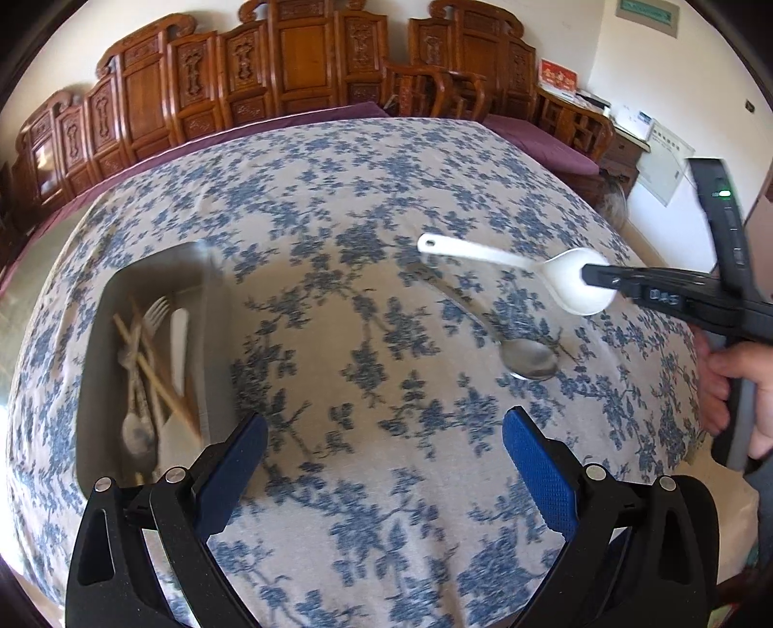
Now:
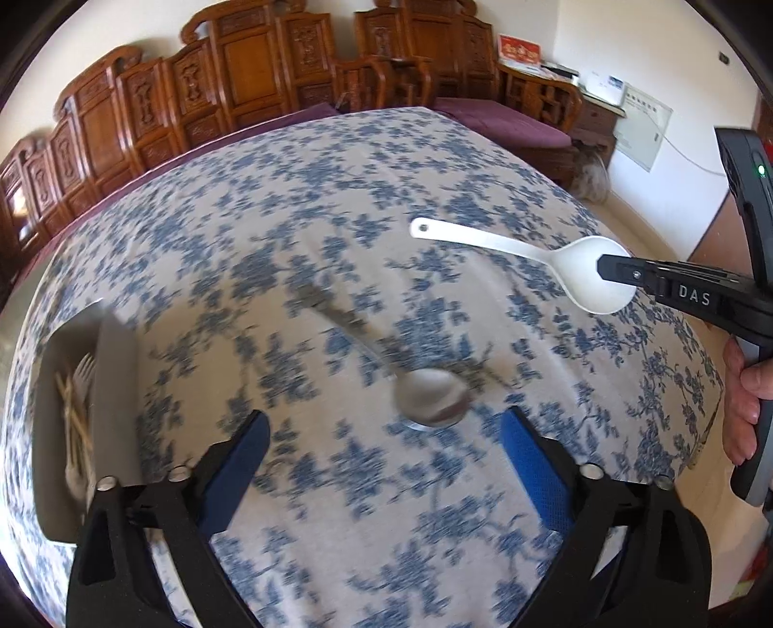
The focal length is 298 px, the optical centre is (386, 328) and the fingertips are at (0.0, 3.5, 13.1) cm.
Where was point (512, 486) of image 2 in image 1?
[582, 432]
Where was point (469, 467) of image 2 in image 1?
[555, 415]
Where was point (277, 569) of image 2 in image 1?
[405, 510]
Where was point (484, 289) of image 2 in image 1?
[552, 287]
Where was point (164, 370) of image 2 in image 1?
[268, 320]
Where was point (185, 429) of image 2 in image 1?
[300, 377]
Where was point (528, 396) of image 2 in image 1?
[588, 369]
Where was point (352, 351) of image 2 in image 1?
[465, 319]
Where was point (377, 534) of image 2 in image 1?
[494, 468]
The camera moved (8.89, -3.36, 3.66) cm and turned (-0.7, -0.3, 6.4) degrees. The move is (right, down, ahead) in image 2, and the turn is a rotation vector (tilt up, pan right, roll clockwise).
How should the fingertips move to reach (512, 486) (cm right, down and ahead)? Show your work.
In image 1: (582, 432)
Lens distortion: too large to triangulate
Depth by eye ≈ 15.2 cm
Right of the camera ≈ 7.7 cm
Down from the camera ≈ 9.6 cm
Offset = (right, down, depth) − fingertips = (7.7, 9.6, 15.2) − (0.0, 3.5, 13.1) = (7.7, 6.1, 2.1) cm
Between the fingers? no
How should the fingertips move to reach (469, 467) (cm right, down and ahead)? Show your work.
In image 1: (555, 415)
Lens distortion: too large to triangulate
Depth by eye ≈ 16.1 cm
Right of the camera ≈ 5.0 cm
Down from the camera ≈ 8.4 cm
Offset = (right, down, depth) − fingertips = (5.0, 8.4, 16.1) − (0.0, 3.5, 13.1) = (5.0, 4.9, 3.0) cm
Between the fingers? no
